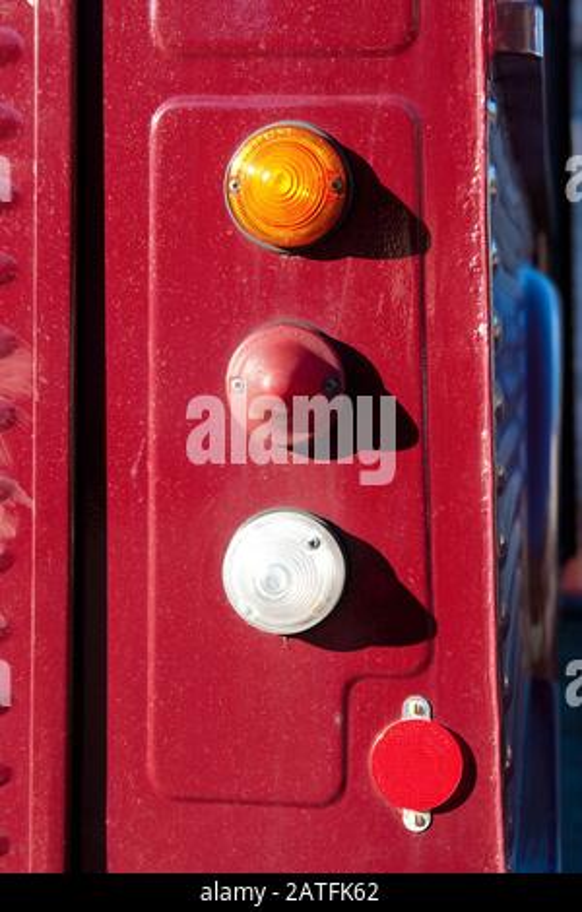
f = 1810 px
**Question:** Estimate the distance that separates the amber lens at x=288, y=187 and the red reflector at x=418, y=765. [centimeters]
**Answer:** 38.0

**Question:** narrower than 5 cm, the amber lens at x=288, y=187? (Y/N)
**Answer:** N

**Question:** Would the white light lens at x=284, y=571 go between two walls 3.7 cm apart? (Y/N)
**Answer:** N

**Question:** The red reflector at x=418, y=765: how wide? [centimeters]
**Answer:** 5.9

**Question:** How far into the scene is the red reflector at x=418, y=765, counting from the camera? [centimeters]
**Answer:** 117.5

